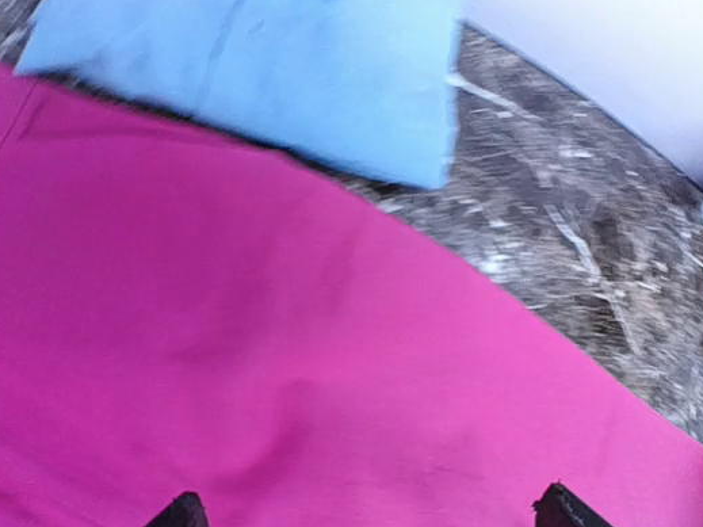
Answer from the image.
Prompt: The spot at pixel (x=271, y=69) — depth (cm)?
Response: It's roughly 24.7 cm from the lens.

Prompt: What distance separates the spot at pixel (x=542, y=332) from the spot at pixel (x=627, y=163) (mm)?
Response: roughly 281 mm

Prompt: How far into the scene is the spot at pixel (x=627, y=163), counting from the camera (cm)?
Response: Depth: 45.6 cm.

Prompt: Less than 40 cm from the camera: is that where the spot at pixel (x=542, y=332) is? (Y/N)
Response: Y

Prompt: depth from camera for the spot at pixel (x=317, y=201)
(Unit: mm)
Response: It's about 256 mm away.

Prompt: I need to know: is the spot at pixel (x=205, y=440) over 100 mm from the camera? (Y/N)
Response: Y

